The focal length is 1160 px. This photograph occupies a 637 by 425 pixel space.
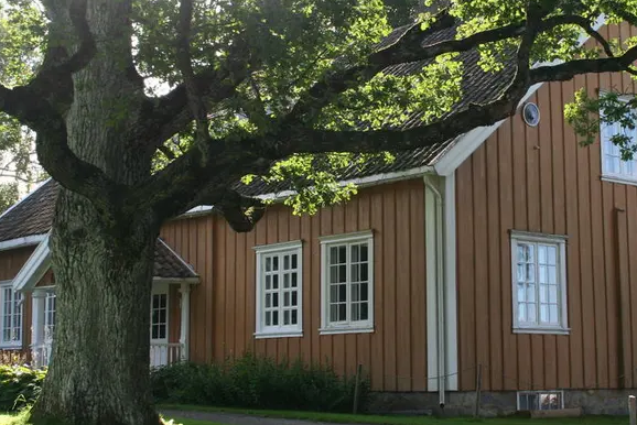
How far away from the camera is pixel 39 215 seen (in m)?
29.7

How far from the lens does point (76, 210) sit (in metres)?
13.8

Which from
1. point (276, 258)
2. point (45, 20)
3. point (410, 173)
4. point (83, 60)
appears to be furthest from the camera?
point (276, 258)

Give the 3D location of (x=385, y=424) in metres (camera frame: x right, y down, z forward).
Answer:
(1.00, 3.17, 17.39)

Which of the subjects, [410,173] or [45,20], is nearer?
[45,20]

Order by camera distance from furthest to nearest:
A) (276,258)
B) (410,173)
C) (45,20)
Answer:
(276,258)
(410,173)
(45,20)

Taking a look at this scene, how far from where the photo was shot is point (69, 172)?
12.8m

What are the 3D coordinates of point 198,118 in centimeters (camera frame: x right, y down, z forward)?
(-127, -101, 1246)

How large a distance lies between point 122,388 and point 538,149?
10.2 m

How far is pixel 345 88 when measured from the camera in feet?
44.0

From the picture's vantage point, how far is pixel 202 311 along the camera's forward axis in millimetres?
24205

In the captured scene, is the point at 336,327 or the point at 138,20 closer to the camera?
the point at 138,20

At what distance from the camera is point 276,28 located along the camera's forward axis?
1182 centimetres

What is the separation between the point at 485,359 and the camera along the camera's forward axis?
19.3 meters

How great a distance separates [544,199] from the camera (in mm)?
20780

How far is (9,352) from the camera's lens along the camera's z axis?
2773 cm

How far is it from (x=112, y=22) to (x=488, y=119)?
4.62 metres

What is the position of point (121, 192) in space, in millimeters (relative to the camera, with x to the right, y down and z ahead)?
(-2207, -233, 13214)

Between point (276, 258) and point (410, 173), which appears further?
point (276, 258)

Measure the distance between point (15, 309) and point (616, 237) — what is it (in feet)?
50.3

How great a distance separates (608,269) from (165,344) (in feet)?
30.3

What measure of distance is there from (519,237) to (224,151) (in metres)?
8.76

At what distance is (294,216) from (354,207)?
67.3 inches
